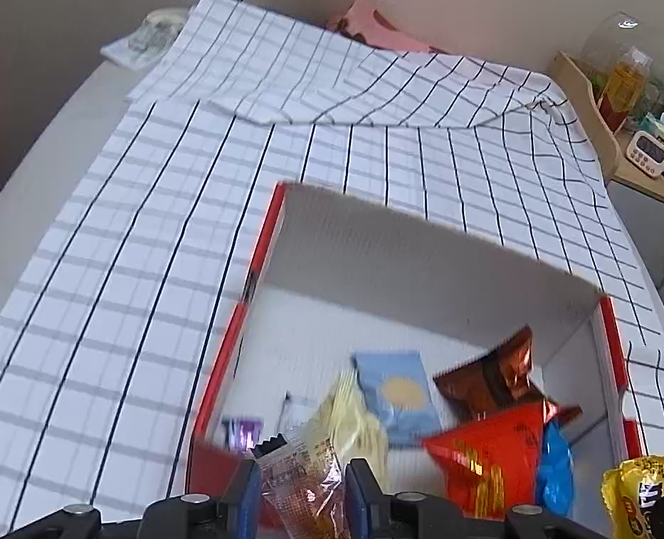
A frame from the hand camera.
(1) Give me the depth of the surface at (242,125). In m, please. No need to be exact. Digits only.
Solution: 0.61
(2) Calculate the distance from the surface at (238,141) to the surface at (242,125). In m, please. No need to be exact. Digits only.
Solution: 0.03
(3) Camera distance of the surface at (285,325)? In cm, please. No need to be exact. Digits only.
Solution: 42
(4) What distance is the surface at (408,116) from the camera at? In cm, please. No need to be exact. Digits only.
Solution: 73
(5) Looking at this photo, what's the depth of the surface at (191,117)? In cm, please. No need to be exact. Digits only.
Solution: 59
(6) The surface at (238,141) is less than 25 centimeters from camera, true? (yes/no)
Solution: No
